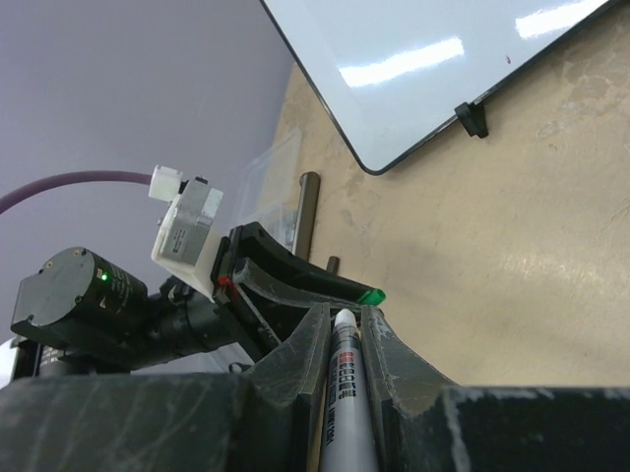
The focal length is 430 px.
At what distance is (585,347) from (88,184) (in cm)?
72.9

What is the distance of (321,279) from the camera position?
0.344 metres

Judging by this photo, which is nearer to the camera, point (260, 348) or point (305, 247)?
point (260, 348)

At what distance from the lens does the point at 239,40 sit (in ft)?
2.639

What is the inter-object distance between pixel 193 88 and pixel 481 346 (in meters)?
0.659

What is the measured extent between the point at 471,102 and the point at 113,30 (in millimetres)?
594

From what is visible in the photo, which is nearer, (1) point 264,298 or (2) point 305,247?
(1) point 264,298

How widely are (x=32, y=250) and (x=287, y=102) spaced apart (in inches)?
18.71

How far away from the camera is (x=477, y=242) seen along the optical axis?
0.381 meters

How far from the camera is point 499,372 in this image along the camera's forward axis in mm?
339

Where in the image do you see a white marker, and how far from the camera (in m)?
(341,392), 0.094 m

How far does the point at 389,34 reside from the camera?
41.4 cm

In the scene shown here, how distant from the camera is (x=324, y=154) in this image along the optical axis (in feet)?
2.094

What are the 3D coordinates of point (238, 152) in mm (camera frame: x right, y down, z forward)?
(-145, -160, 844)

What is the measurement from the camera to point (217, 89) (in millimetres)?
800

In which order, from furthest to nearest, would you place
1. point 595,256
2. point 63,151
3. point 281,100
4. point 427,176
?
1. point 281,100
2. point 63,151
3. point 427,176
4. point 595,256

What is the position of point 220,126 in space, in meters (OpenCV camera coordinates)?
(-0.173, -0.204, 0.816)

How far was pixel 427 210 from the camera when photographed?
0.441 m
